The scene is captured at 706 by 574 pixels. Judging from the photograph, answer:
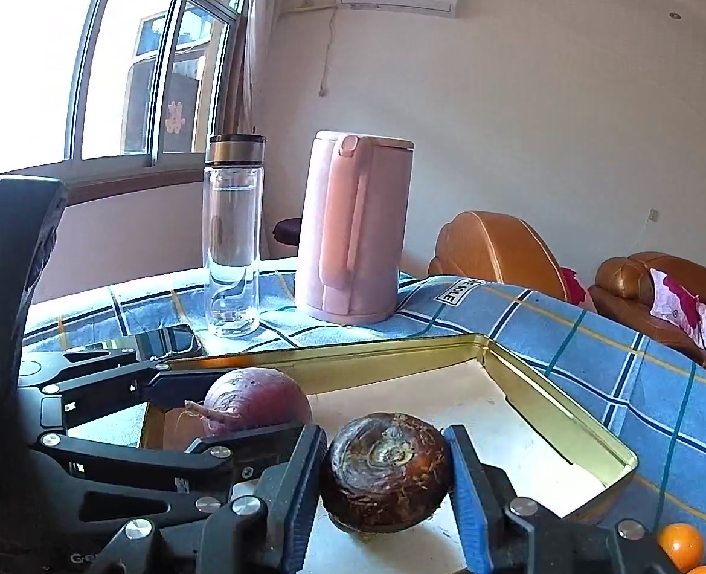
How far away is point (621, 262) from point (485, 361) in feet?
8.10

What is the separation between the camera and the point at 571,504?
0.18 meters

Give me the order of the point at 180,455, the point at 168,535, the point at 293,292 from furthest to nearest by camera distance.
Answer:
the point at 293,292
the point at 180,455
the point at 168,535

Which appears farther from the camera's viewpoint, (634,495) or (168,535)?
(634,495)

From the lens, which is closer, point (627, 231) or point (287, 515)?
point (287, 515)

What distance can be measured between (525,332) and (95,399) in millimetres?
395

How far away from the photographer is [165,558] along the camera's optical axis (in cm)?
5.5

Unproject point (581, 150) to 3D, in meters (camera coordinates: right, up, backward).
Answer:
(1.533, 1.007, -2.088)

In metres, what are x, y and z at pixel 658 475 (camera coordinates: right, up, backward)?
(0.254, -0.147, -0.199)

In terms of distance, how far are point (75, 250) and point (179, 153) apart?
83.5cm

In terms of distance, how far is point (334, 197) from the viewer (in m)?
0.35

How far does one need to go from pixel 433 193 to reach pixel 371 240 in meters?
2.12

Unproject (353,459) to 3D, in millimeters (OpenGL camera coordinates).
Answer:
(-1, -49, -98)

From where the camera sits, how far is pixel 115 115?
4.262ft

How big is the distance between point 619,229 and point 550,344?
8.363ft

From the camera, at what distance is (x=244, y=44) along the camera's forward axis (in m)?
1.87

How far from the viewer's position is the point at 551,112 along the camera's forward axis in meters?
2.06

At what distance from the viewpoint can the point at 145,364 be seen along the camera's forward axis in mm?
162

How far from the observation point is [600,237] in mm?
2225

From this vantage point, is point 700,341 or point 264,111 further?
point 264,111

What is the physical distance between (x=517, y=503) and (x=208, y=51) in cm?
252.5

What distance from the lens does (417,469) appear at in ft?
0.30

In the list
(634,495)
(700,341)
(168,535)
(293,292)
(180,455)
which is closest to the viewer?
(168,535)
